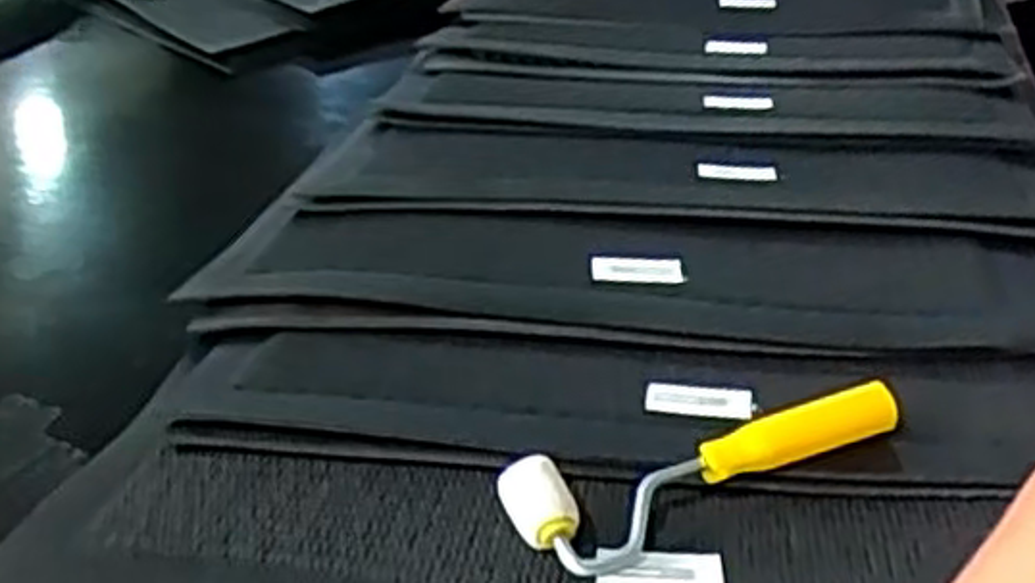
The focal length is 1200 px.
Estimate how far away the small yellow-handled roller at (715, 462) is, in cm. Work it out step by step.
Opposite edges: (503, 507), (900, 421)
Actual size ~ 17.4 cm
Size in the image = sqrt((900 - 503)**2 + (507 - 421)**2) = 406 px
Depth = focal length * actual size / size in the image = 1200 * 17.4 / 406 = 51.4 cm
